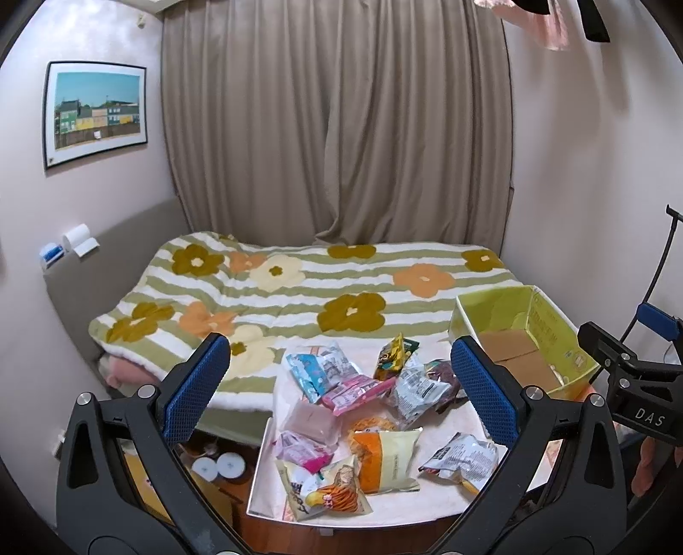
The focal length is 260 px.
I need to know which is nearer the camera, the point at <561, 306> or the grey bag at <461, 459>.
The grey bag at <461, 459> is closer.
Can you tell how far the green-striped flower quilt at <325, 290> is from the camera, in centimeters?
Roughly 115.5cm.
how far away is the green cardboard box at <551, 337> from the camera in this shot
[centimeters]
It's roughly 45.2cm from the lens.
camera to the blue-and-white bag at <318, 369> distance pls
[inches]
It's about 18.7in away.
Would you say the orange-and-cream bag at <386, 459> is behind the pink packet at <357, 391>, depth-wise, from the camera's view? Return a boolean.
False
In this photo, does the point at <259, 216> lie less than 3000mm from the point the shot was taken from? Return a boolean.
True
